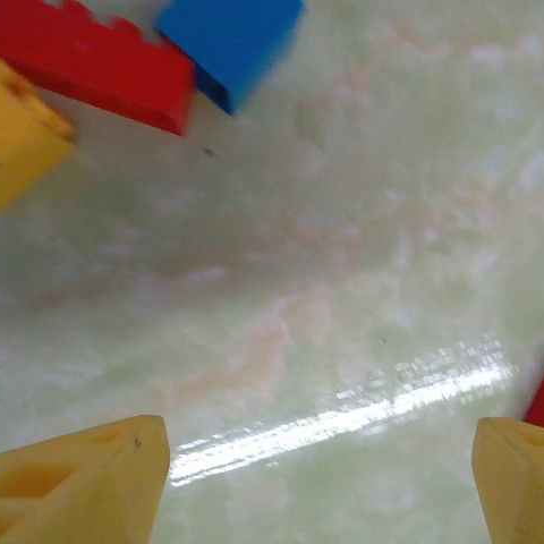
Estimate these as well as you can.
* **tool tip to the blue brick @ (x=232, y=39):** 12cm
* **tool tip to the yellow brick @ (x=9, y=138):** 12cm
